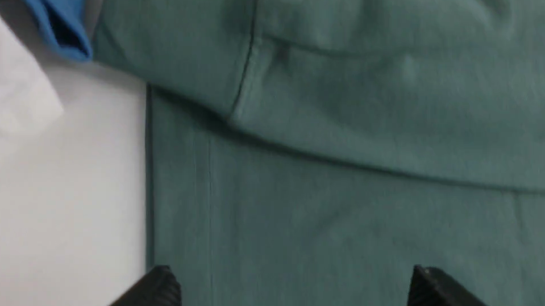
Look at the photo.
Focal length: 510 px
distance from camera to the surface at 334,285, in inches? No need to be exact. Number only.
7
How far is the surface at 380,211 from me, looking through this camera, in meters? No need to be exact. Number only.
0.20
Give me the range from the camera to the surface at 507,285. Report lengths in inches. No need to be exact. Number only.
8
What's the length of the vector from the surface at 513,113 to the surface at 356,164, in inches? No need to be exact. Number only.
3
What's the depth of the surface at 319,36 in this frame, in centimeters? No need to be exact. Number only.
20
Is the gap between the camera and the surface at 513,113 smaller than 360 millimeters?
yes
